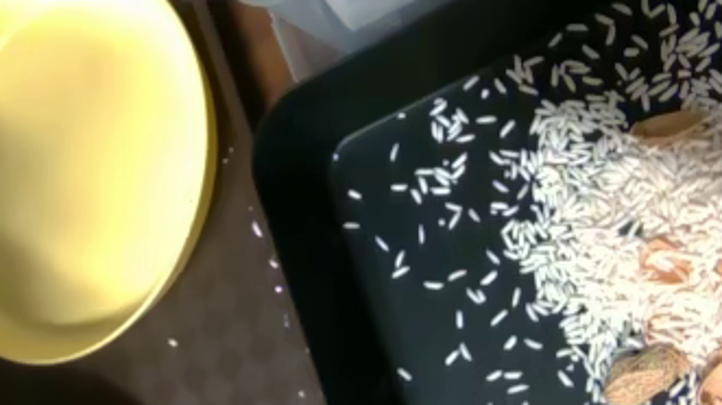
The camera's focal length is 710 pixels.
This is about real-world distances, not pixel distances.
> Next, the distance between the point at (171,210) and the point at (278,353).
Roughly 0.077 metres.
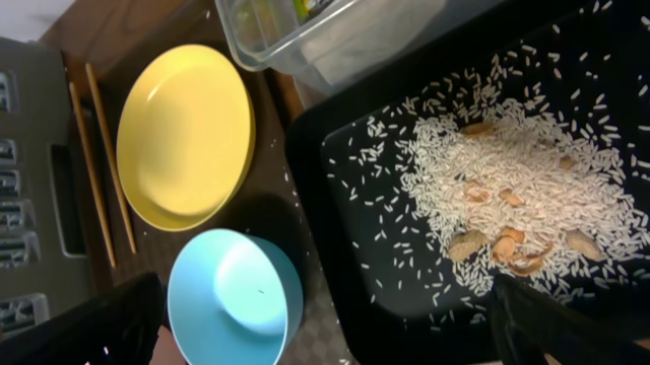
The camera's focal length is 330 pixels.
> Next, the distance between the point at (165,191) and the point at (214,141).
Roughly 0.083 metres.
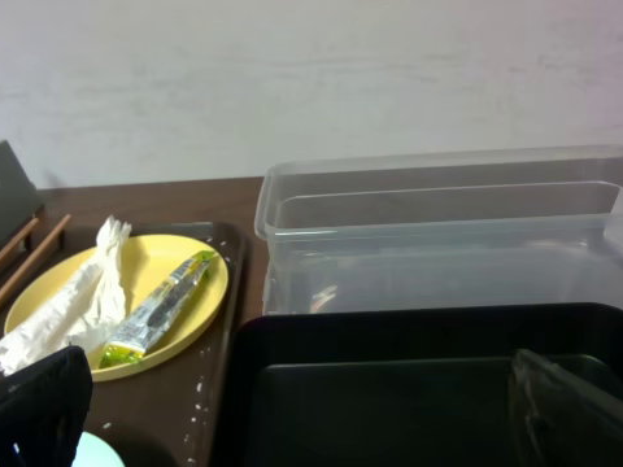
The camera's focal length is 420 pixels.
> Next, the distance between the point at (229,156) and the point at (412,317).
Roughly 0.392 metres.
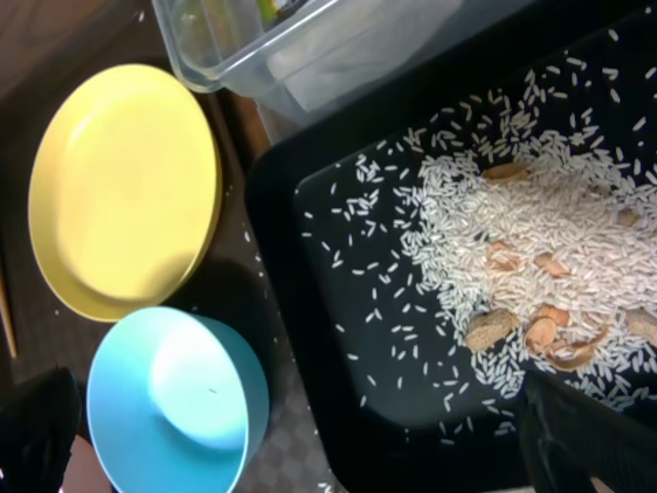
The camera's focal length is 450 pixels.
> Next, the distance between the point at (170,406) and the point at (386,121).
Roughly 0.229 metres.
